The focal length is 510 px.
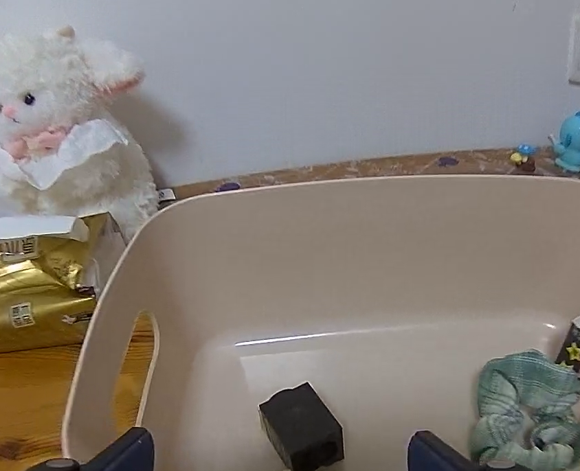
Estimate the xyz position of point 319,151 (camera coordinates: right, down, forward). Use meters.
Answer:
(0.033, -0.095, 0.572)

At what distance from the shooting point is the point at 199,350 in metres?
0.332

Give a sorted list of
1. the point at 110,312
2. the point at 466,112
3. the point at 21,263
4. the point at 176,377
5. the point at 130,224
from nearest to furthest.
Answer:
1. the point at 110,312
2. the point at 176,377
3. the point at 21,263
4. the point at 130,224
5. the point at 466,112

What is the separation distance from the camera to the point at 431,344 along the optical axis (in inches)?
13.12

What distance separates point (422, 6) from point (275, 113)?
197mm

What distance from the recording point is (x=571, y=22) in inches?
20.03

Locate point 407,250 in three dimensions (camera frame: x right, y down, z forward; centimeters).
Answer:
(7.3, 0.8, 31.7)

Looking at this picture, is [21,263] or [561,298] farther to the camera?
[21,263]

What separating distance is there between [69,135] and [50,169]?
0.106ft

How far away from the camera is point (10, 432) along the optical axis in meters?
0.305

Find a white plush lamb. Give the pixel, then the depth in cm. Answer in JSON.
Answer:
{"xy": [62, 121], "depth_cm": 40.4}

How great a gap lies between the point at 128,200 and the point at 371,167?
0.869 feet

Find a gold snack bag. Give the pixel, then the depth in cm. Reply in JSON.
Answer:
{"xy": [25, 293], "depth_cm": 35.5}

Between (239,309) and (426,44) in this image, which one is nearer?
(239,309)

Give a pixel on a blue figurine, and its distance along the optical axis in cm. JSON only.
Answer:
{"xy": [576, 140], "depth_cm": 51.2}

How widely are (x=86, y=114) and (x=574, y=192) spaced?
38.3cm

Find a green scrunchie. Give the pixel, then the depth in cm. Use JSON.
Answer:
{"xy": [530, 410], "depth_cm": 24.9}

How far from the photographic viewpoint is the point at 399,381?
0.312m

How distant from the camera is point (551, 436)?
228 millimetres

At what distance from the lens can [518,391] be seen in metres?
0.255

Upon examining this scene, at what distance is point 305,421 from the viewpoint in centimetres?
25.8

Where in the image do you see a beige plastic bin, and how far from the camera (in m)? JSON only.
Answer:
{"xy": [420, 211], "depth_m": 0.303}

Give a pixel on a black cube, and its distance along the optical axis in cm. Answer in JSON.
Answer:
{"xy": [301, 425], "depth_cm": 25.7}
